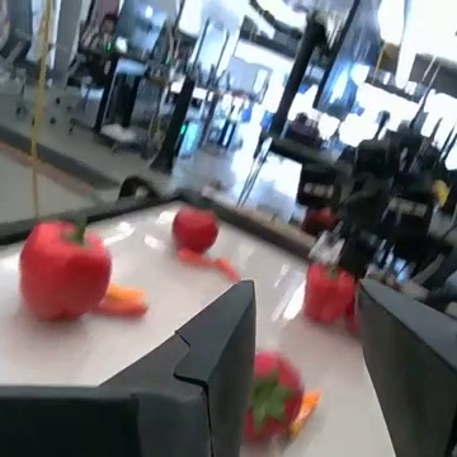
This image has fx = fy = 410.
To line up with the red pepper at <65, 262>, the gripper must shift left.
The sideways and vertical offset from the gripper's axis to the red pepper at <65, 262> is 17.4 cm left and 8.2 cm down.
